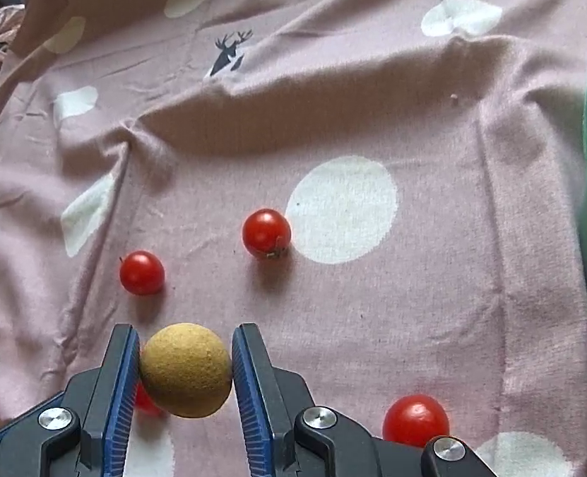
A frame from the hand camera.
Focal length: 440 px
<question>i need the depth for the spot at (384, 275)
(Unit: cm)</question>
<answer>about 22.4 centimeters</answer>
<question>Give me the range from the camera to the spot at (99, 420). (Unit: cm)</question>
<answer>about 7.3 centimeters</answer>
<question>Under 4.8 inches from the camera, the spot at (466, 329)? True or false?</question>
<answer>false</answer>
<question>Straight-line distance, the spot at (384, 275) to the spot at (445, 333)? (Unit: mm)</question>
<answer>about 46 millimeters</answer>
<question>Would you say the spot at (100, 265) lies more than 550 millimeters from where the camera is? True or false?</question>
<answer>false</answer>
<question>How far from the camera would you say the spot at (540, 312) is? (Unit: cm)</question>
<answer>about 16.4 centimeters</answer>
